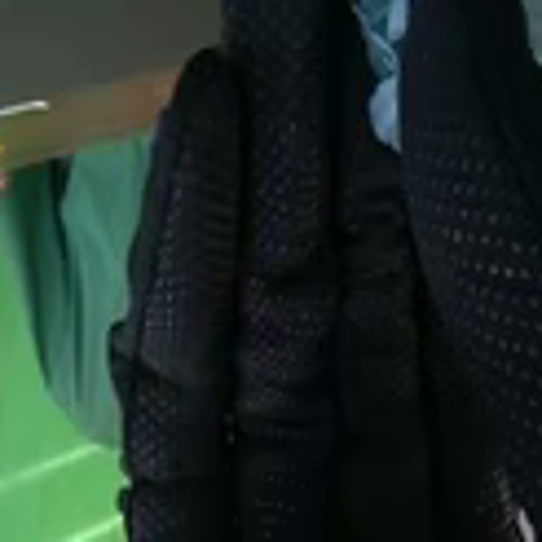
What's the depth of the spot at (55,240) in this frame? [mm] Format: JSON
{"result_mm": 795}
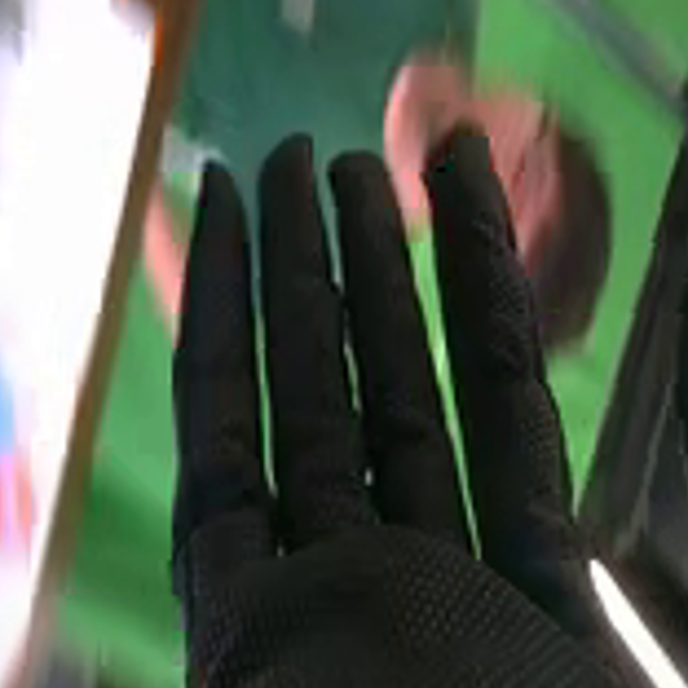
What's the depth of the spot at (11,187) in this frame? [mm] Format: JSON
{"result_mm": 250}
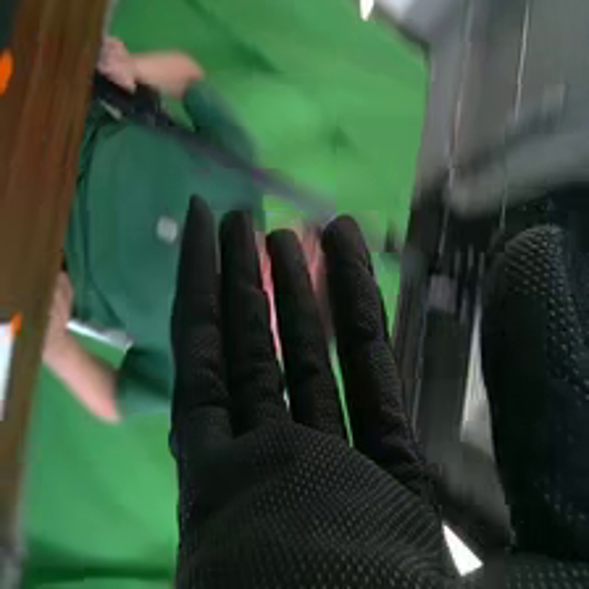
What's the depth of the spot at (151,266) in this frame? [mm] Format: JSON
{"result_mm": 749}
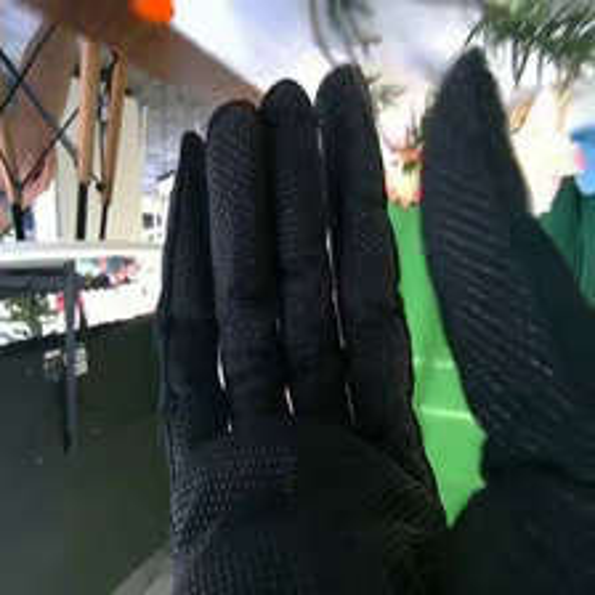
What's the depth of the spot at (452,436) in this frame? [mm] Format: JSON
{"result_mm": 1305}
